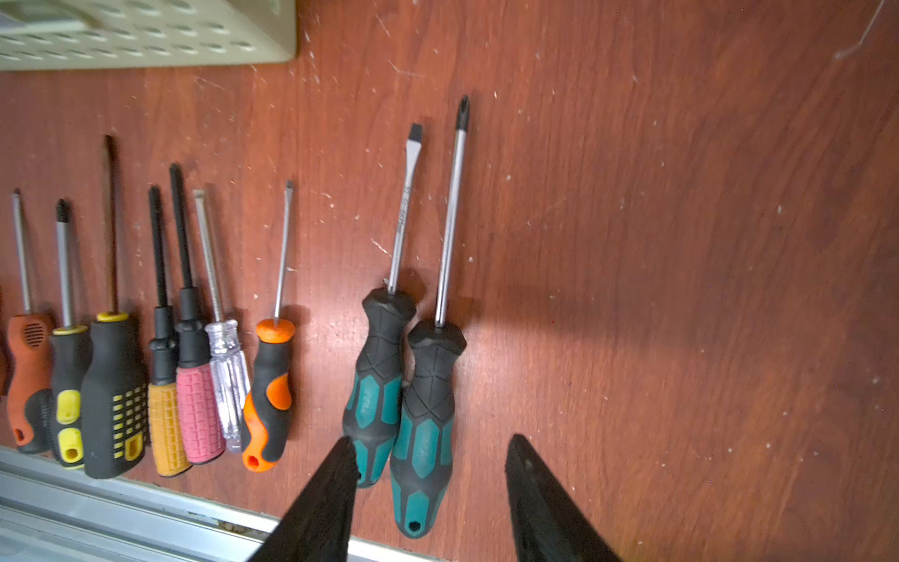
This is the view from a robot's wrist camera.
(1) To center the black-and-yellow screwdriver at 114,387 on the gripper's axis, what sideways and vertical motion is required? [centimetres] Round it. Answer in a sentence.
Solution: The gripper should go 19 centimeters to the left and 5 centimeters down.
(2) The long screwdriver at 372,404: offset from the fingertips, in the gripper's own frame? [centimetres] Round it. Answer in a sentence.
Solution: In the tool frame, the offset from the fingertips to the long screwdriver at 372,404 is 3 centimeters to the left, 3 centimeters down and 5 centimeters forward.
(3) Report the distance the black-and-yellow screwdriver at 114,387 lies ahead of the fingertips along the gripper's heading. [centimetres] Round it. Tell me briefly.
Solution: 8 centimeters along the approach axis.
